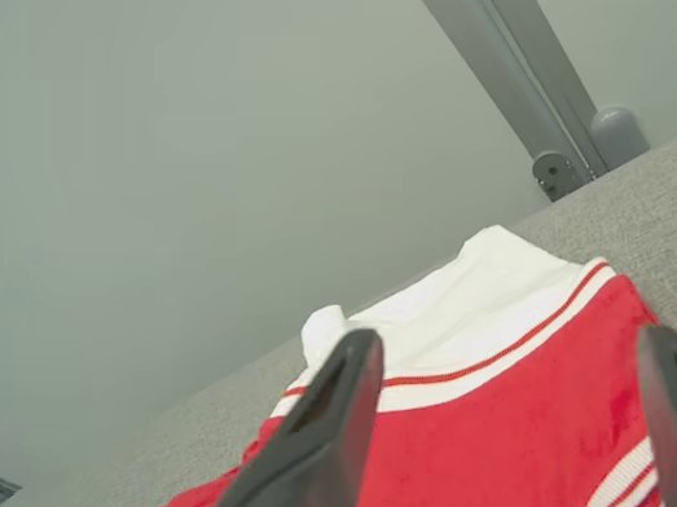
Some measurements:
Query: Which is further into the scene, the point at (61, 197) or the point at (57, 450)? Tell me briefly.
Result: My answer is the point at (57, 450).
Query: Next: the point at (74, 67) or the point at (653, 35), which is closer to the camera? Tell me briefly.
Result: It looks like the point at (653, 35) is nearer.
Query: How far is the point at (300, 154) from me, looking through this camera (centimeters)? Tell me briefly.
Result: It's 62.4 cm away.
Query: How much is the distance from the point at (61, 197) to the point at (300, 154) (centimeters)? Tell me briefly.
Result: Best guess: 24.9 cm.
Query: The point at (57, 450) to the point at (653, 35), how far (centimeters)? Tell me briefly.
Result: It comes to 95.5 cm.
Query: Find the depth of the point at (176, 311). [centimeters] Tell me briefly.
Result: Its depth is about 78.2 cm.
